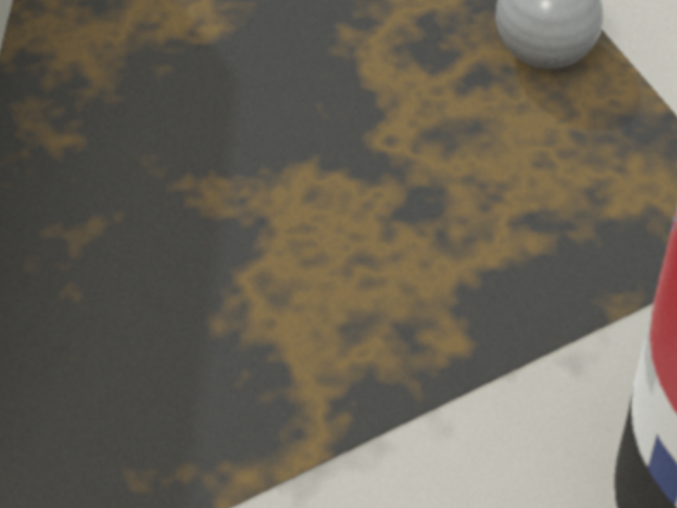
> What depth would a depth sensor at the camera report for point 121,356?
0.427 m.
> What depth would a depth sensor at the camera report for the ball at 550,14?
0.461 m.
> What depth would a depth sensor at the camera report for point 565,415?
0.411 m.
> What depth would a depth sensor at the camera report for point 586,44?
0.469 m.
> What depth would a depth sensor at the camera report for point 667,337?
0.320 m.
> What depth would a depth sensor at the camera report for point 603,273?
0.438 m.
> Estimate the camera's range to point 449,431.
0.410 m.
